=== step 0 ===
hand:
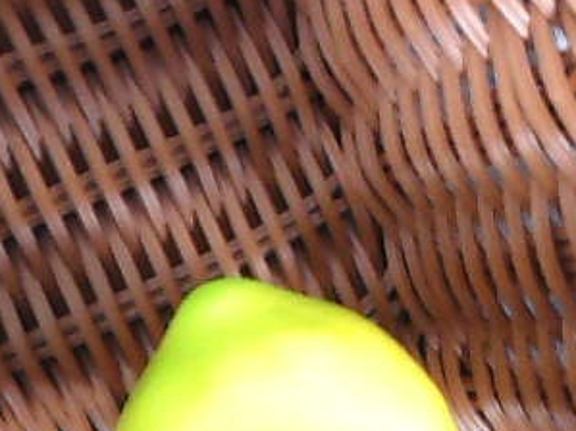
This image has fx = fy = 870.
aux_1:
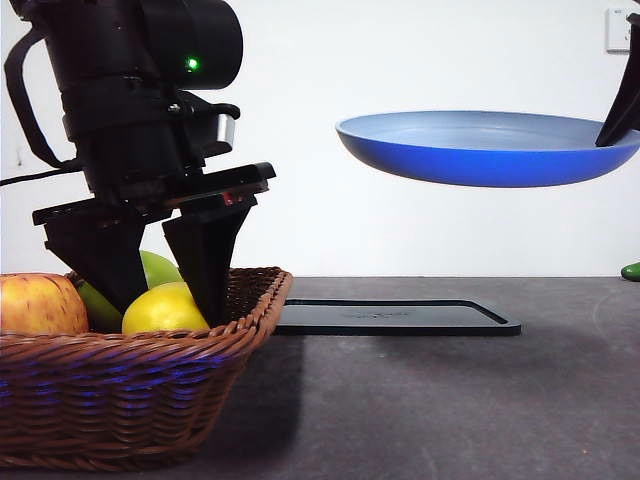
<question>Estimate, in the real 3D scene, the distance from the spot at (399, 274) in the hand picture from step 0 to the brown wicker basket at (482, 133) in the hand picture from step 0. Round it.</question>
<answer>~4 centimeters.</answer>
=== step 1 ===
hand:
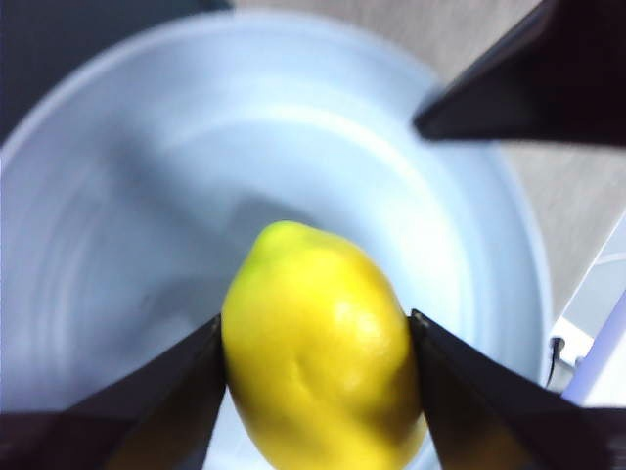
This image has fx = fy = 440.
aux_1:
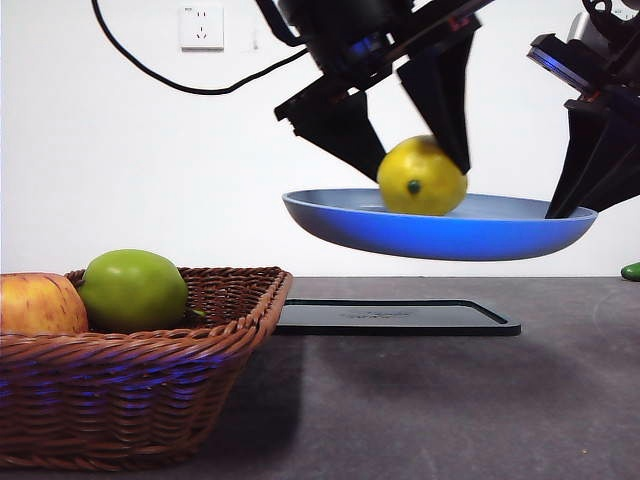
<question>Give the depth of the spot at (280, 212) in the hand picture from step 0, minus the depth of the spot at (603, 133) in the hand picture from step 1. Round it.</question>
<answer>5 centimeters.</answer>
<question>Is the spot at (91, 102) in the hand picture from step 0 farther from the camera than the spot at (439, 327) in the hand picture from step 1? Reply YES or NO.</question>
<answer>YES.</answer>
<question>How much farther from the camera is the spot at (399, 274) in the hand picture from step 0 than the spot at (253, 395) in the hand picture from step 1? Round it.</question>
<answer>5 centimeters.</answer>
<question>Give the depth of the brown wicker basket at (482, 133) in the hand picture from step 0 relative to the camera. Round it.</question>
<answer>~13 centimeters.</answer>
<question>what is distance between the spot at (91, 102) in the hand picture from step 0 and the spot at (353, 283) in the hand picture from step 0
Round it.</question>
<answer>~6 centimeters.</answer>
